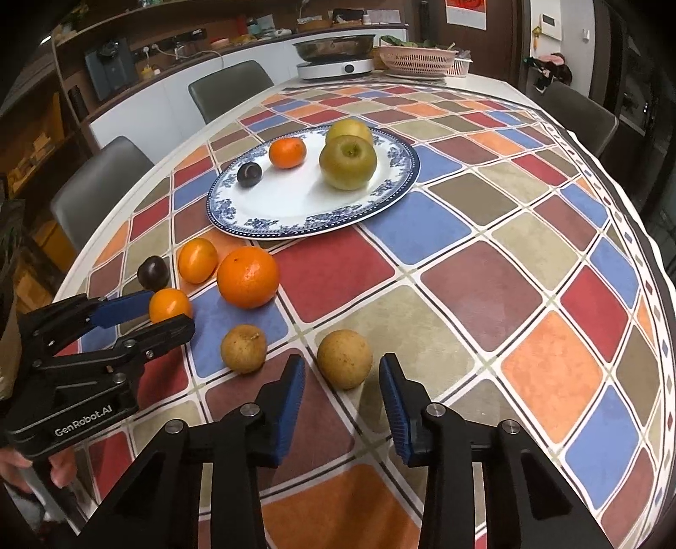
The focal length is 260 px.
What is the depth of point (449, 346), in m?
0.133
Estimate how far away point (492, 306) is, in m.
0.142
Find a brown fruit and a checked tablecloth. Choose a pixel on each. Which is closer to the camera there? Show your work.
Brown fruit: at (344, 359), depth ≈ 11.6 cm
Checked tablecloth: at (507, 253), depth ≈ 16.3 cm
Depths: 11.6 < 16.3
Closer to the camera: brown fruit
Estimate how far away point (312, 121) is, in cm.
35.1
